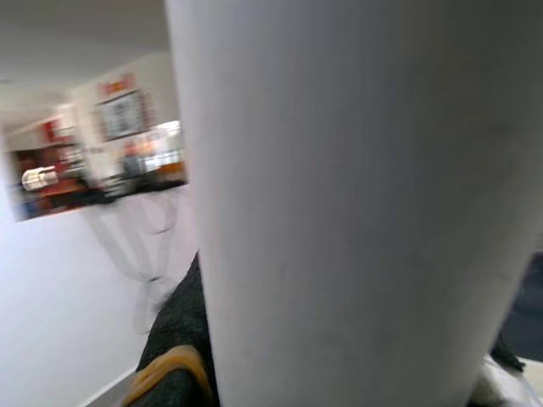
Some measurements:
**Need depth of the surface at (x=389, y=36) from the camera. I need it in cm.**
4.2 cm.

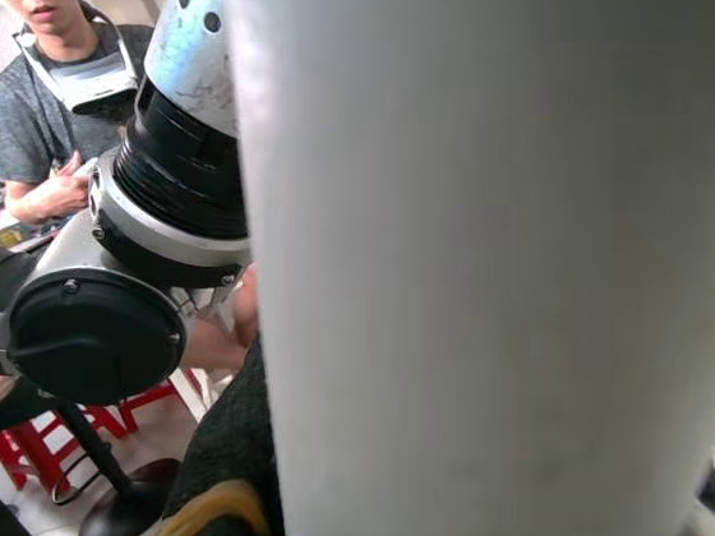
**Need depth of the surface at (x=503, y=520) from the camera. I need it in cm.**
6.3 cm.

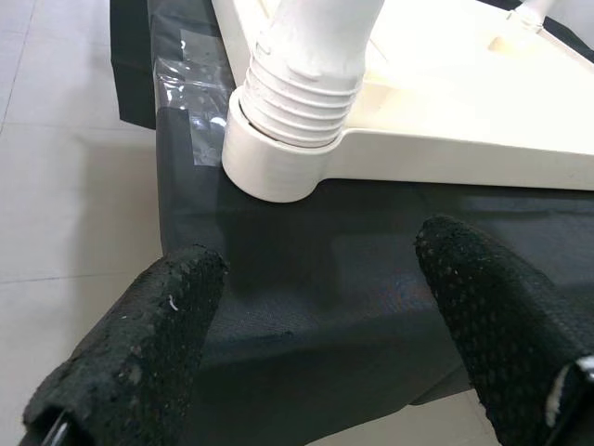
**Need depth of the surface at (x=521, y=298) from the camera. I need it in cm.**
6.5 cm.

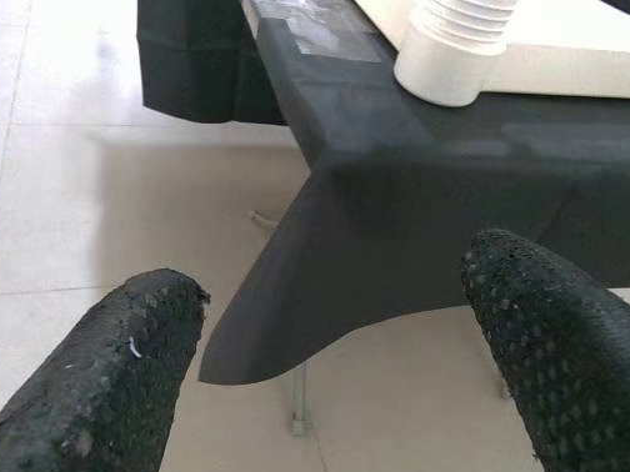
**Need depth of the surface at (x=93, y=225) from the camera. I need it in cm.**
104.1 cm.

